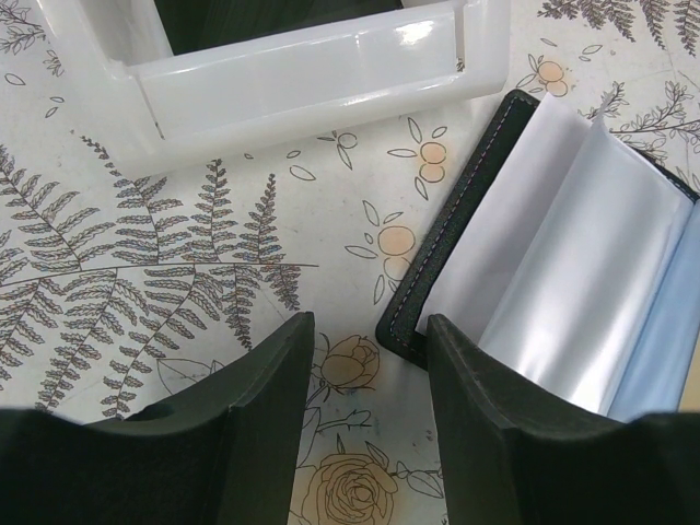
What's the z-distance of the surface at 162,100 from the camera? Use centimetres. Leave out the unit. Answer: 13
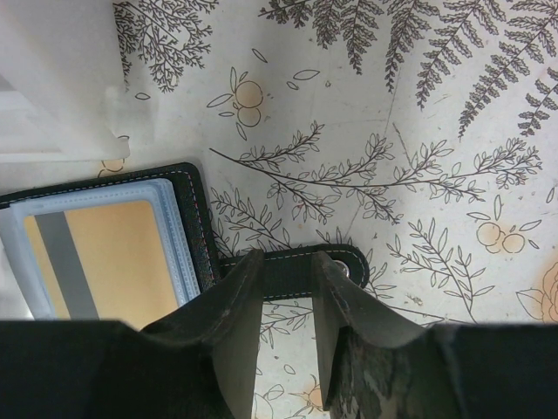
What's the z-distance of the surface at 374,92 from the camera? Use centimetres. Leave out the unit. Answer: 13
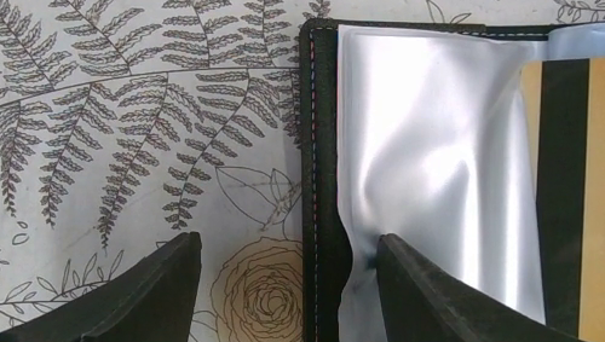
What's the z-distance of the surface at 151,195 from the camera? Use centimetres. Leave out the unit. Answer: 16
